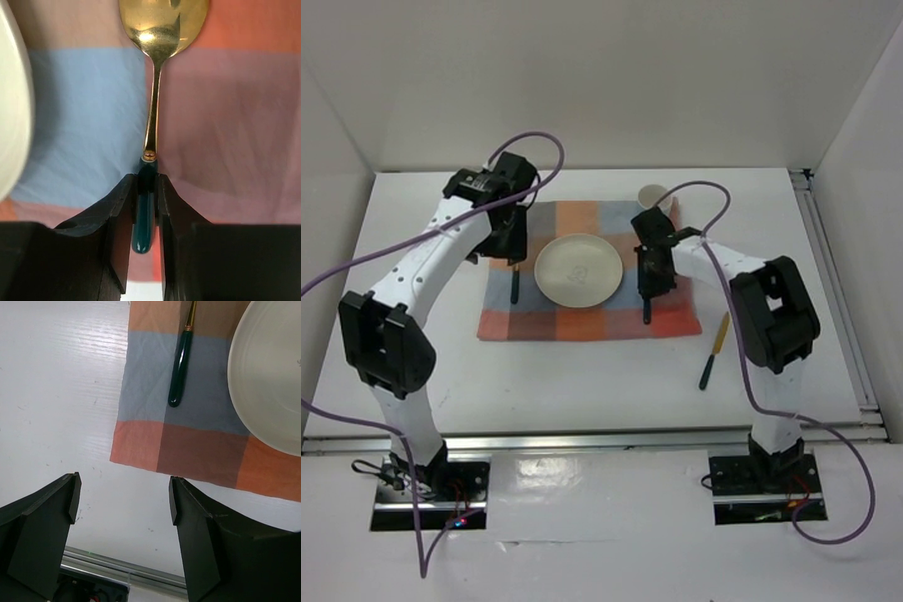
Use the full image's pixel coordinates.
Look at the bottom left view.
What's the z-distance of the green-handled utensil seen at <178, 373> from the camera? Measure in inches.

Looks like 10.9 in.

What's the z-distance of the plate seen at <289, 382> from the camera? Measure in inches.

Looks like 10.6 in.

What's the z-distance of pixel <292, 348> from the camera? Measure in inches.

Looks like 10.1 in.

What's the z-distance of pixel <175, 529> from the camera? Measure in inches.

Looks like 14.8 in.

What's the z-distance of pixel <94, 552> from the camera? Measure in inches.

Looks like 16.9 in.

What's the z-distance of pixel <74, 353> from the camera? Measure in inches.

Looks like 11.7 in.

